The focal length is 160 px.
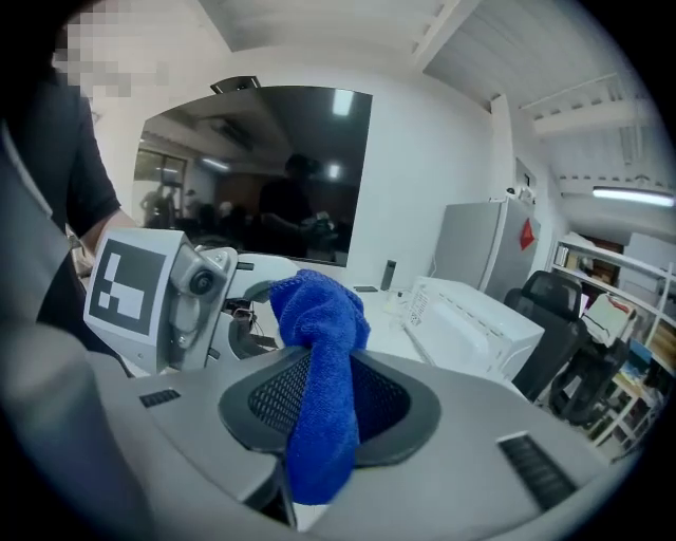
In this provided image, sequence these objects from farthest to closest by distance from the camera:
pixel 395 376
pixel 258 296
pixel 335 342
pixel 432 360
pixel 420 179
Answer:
pixel 420 179 → pixel 432 360 → pixel 258 296 → pixel 335 342 → pixel 395 376

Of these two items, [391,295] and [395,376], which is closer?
[395,376]

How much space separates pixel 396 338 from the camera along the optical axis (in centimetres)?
61.5

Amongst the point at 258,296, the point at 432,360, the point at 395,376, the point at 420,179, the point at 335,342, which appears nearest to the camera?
the point at 395,376

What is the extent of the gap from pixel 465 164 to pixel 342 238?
4.385ft

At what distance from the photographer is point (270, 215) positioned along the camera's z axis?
54.4 cm

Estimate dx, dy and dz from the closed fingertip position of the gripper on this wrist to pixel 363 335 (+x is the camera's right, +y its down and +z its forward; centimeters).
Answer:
(3.0, -0.2, 0.9)

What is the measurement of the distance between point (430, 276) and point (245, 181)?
1345 millimetres

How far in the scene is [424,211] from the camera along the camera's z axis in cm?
106.2

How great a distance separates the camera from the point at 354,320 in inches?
4.42

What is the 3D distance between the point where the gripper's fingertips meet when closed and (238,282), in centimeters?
7.9

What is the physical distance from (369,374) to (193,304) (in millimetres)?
119

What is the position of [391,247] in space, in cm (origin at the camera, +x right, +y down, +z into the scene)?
(42.2, -15.1, 112.9)

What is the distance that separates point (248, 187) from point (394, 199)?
0.923 m

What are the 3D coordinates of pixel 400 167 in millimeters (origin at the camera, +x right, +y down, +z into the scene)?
(471, -709, 965)

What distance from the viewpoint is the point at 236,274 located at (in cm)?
11.3

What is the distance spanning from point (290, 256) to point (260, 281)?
1.630 ft

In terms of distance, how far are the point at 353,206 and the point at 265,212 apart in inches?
12.57

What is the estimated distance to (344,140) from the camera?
47.5 centimetres

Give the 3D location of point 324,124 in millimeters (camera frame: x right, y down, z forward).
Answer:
(-32, -512, 453)

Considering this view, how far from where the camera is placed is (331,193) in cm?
53.3

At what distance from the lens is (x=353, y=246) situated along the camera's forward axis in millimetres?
1111

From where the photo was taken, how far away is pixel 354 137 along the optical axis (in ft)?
1.552

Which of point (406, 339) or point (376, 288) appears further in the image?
point (376, 288)

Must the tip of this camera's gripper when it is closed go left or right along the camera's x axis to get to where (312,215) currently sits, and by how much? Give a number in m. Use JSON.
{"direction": "left", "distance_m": 0.071}

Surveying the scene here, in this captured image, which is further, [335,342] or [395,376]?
[335,342]

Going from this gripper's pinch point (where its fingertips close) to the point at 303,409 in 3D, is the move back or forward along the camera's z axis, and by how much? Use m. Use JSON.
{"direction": "back", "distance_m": 0.026}
